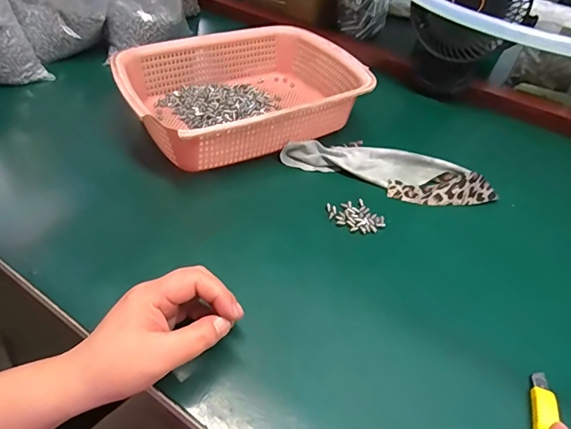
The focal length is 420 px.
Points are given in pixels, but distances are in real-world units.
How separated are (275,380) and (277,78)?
466mm

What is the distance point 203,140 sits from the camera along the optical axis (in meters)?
0.431

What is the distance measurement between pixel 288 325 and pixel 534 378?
203 mm

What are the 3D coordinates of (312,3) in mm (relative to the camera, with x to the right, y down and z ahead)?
(51, -399, 787)

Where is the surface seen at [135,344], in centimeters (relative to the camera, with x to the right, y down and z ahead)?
(-9.7, 8.4, 26.5)

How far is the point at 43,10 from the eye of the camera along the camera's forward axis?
0.589 meters

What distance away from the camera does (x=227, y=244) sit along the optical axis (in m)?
0.448

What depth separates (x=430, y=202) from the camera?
19.28 inches

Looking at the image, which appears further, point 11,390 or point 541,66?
point 541,66

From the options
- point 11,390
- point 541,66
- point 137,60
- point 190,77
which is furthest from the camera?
point 541,66

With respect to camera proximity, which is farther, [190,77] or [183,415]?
[190,77]

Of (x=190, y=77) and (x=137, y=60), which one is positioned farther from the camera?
(x=190, y=77)

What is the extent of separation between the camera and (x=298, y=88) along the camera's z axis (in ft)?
2.101

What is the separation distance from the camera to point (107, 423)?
465mm

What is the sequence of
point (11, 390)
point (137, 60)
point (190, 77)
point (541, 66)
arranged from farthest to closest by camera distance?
point (541, 66)
point (190, 77)
point (137, 60)
point (11, 390)

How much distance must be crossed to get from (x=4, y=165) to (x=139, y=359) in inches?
21.05

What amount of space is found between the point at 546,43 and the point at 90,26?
60.7cm

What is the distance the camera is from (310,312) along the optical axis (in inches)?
14.90

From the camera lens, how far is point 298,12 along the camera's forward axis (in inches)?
31.74

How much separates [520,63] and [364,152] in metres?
0.382

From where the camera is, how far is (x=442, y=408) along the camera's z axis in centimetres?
32.5

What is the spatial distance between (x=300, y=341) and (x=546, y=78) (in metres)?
0.608

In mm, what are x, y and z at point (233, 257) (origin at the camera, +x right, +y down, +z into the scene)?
(-55, 45, 435)
